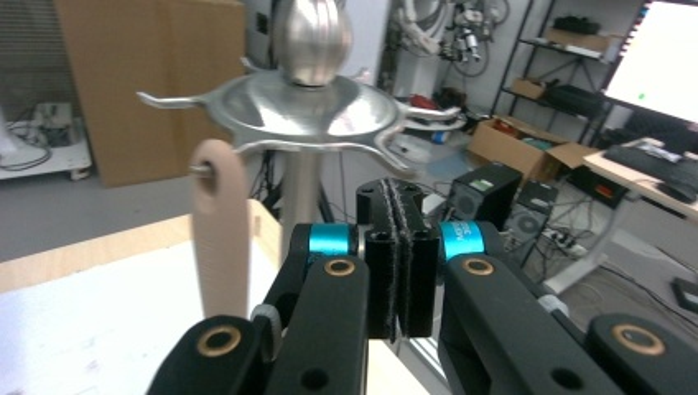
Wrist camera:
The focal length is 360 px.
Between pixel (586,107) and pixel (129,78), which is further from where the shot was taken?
Pixel (586,107).
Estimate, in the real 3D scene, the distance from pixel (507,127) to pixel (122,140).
2.34 m.
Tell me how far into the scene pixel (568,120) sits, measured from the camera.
2.56 m.
